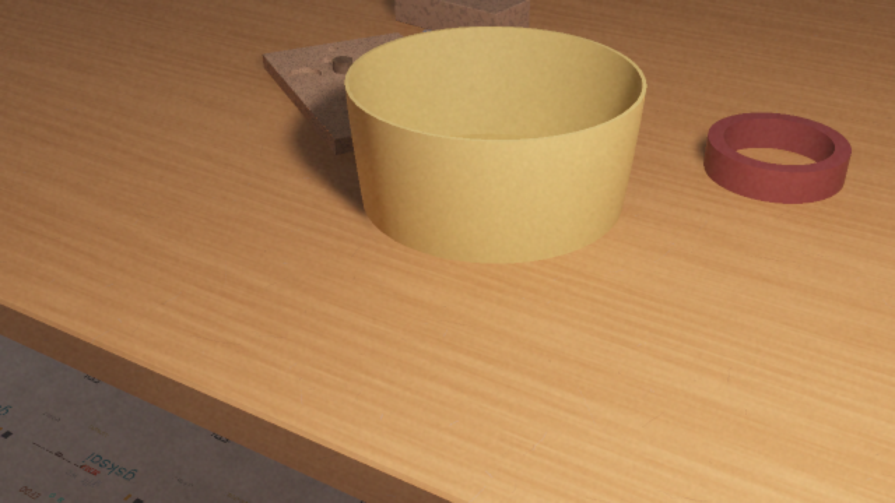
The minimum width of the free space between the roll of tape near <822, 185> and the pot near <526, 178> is 65 mm.
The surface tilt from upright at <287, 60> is 90 degrees.
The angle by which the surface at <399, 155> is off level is 86 degrees.
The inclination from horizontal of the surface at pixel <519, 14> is 90 degrees.
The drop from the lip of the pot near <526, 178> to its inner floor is 82 mm.
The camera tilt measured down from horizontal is 32 degrees.
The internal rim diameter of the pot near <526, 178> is 189 mm.
